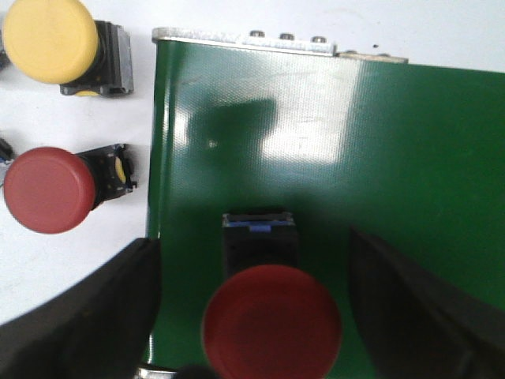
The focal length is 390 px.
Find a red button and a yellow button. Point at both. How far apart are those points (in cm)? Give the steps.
Red button: at (272, 325), depth ≈ 10.9 cm
Yellow button: at (50, 35), depth ≈ 16.2 cm
Gap across the image ≈ 13.4 cm
Depth gap = 16.2 − 10.9 = 5.3 cm
Straight-line distance = √(gap across the image² + depth gap²) = √(13.4² + 5.3²) = 14.4 cm
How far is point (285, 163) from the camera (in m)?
0.17
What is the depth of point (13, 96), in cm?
23.6
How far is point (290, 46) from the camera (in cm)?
16.9
